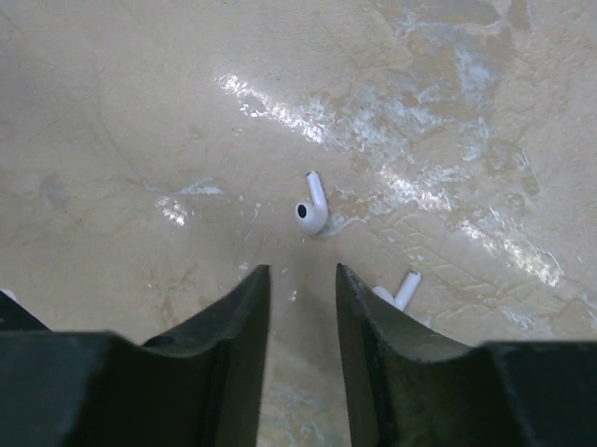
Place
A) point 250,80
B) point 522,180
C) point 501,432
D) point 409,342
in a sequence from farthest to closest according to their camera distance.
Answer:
point 250,80 → point 522,180 → point 409,342 → point 501,432

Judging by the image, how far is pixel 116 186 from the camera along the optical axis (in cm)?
20.7

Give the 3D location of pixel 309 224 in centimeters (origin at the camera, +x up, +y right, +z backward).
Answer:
(0.2, 0.2, -17.6)

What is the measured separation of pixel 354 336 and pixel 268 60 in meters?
0.158

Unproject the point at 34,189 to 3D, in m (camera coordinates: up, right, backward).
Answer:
(0.024, -0.161, -0.215)

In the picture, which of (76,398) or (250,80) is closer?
(76,398)

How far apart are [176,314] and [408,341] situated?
15.9cm

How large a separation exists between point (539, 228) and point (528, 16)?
0.332 ft

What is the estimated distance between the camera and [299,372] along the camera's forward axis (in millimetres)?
190

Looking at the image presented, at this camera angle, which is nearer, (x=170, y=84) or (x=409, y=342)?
(x=409, y=342)

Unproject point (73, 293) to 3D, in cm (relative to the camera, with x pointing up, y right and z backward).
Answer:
(-3.8, -13.5, -21.1)

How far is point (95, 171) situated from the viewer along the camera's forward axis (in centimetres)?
20.9

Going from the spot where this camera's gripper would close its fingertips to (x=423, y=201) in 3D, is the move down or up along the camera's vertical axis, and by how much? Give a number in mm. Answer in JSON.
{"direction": "up", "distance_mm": 31}

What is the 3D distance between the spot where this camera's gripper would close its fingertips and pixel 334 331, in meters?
0.053

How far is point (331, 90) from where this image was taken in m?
0.187

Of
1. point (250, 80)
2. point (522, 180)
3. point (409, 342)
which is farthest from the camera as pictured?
point (250, 80)

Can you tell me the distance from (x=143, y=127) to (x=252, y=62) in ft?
0.232

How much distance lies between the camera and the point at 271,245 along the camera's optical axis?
0.630 feet

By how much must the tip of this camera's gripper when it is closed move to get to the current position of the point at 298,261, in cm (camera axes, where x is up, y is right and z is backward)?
(0.1, -0.3, -4.1)

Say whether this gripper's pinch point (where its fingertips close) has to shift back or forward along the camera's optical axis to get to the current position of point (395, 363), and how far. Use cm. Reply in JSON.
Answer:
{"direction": "back", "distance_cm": 9.7}

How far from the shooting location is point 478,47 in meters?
0.176

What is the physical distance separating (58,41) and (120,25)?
4.1 centimetres

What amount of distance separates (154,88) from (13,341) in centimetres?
20.0

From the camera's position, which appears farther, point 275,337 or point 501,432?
point 275,337

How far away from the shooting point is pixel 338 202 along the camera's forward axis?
187mm

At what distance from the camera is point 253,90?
19.4 centimetres

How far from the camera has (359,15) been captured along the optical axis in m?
0.185
